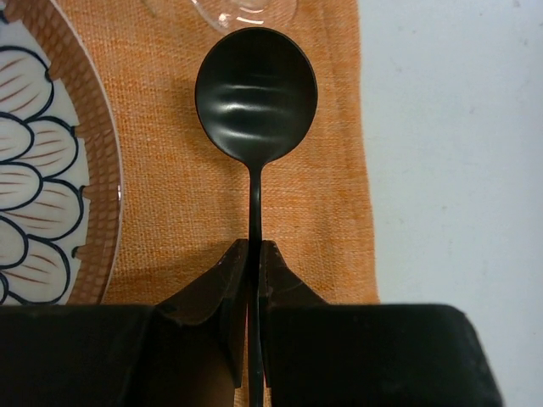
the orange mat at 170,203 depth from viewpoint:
15.0 centimetres
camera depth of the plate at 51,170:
11.9 centimetres
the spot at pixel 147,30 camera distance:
14.9 centimetres
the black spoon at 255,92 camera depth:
12.7 centimetres
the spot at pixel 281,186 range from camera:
17.6 centimetres
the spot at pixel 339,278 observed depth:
17.9 centimetres
